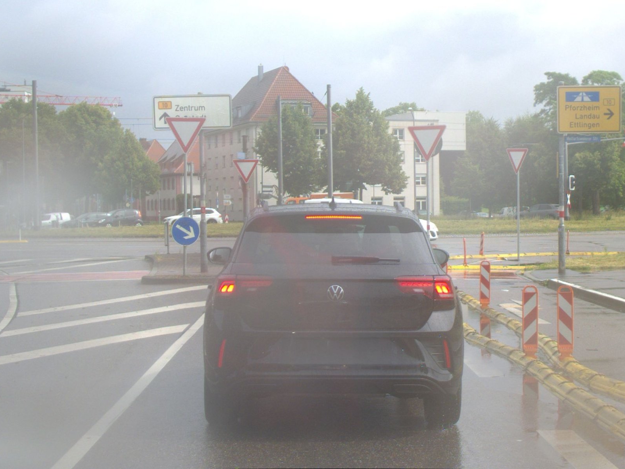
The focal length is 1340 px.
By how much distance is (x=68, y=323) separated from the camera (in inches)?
719

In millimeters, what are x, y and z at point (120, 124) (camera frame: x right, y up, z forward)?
(-4453, 2528, 31071)

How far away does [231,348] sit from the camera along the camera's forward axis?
8.57m

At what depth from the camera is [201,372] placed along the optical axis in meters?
8.56

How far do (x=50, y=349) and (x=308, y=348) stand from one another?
6812mm

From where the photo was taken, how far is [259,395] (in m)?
8.58

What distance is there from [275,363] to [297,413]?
35 cm

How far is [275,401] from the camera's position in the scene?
8510mm

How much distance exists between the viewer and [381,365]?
865cm

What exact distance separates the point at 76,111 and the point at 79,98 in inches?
11.9

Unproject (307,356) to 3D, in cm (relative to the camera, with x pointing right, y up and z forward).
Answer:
(-3, -77, 845)

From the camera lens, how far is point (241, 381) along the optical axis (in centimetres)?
854

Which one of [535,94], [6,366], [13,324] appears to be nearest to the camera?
[6,366]

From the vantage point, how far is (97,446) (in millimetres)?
8586

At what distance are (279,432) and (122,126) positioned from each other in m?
23.3

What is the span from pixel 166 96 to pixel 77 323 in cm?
1373

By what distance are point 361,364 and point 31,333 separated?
9319 mm

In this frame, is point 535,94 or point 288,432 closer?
point 288,432

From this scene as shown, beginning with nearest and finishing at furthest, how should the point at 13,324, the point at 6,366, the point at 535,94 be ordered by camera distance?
the point at 6,366
the point at 13,324
the point at 535,94

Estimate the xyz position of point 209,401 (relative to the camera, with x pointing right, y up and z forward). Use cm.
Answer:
(-66, -105, 855)

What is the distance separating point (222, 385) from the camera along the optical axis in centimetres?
859

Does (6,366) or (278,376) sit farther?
(6,366)
